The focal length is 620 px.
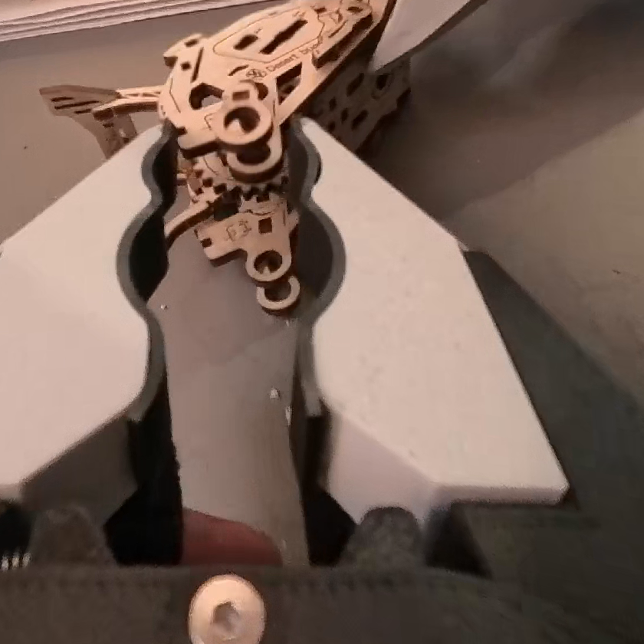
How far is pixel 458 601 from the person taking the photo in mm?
58

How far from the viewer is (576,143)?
197 mm

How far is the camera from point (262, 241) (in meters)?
0.17

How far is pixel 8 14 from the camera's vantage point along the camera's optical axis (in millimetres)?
227

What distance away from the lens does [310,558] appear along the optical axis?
0.17 m

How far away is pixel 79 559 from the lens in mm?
59

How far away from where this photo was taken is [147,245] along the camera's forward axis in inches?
3.82

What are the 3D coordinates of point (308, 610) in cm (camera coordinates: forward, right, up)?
(5.6, -0.2, -2.2)

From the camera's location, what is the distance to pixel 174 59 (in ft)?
0.51

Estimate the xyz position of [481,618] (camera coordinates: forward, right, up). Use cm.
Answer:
(5.8, 1.2, -2.2)

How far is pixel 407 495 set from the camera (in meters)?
0.07
